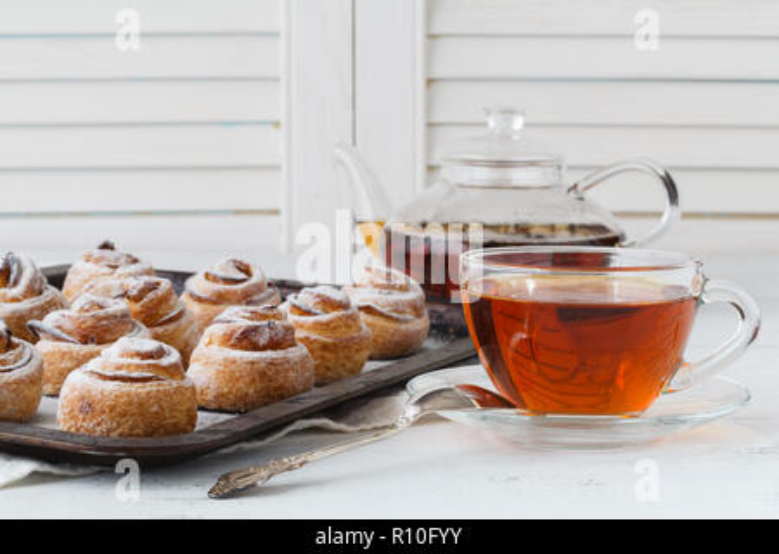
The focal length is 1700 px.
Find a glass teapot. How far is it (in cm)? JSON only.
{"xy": [492, 205], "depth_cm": 99.0}
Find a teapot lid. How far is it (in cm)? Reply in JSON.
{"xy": [502, 156], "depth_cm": 99.5}
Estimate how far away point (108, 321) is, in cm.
81.9
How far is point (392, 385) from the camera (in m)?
0.82
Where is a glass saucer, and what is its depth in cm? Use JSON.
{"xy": [591, 425], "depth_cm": 71.1}
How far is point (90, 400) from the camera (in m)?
0.73
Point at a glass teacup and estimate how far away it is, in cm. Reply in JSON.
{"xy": [592, 326], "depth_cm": 71.7}
